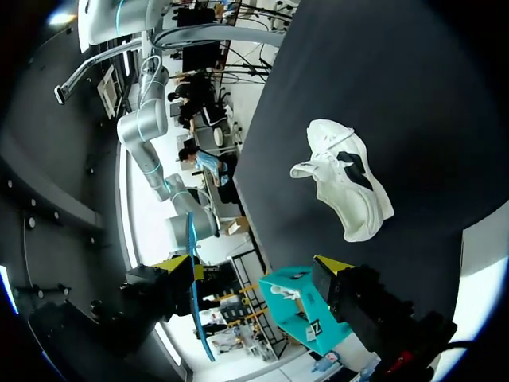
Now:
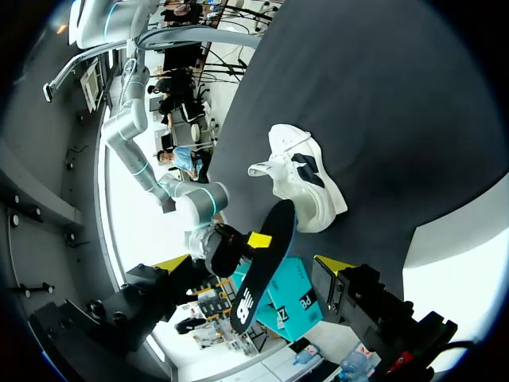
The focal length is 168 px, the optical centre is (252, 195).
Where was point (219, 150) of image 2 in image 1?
[246, 152]
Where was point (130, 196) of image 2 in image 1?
[152, 200]
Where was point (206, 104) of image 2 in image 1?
[228, 108]
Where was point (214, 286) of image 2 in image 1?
[237, 292]
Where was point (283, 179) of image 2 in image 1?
[328, 181]
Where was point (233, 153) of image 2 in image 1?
[263, 155]
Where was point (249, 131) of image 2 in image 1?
[280, 131]
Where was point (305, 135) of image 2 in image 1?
[347, 131]
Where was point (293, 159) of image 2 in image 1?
[338, 158]
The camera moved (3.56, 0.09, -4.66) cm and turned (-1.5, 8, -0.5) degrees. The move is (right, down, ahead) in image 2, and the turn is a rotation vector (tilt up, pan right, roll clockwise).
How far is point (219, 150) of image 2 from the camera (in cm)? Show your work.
Match in image 1: (246, 152)
Lens distortion: small
With the camera's turn undone = (246, 152) rotated by (1.5, -8, 0.5) degrees = (223, 146)
Shift in x = 223 − 219 = 4 px, too small to triangulate
Depth by eye ≈ 91.3 cm
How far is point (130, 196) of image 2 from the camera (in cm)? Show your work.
Match in image 1: (152, 200)
Lens distortion: too large to triangulate
Depth by eye ≈ 286.7 cm
